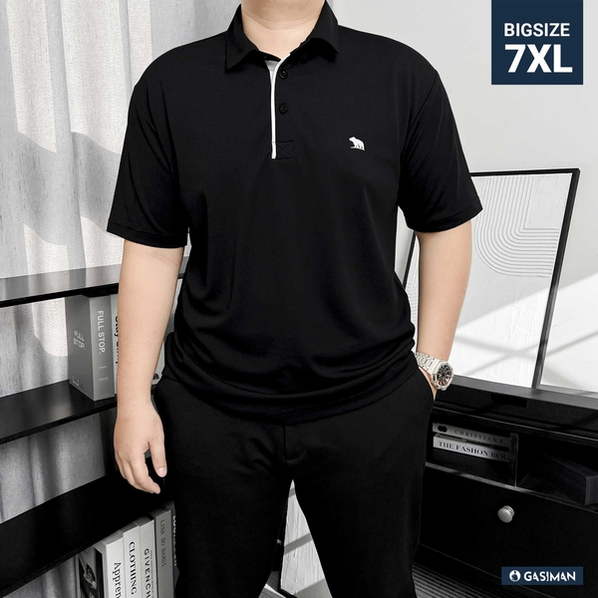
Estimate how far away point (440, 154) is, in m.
0.945
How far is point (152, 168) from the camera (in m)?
0.945
